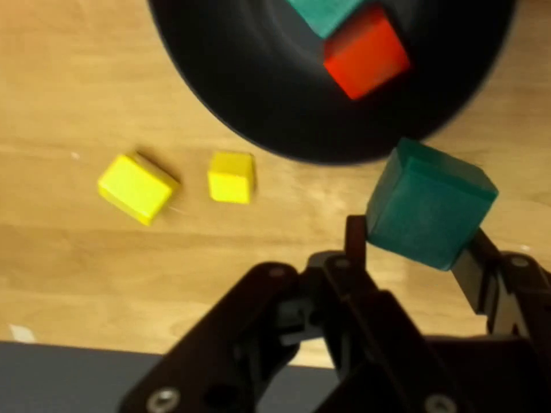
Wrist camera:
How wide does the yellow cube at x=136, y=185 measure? about 4.4 cm
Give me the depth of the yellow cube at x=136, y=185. about 29.6 cm
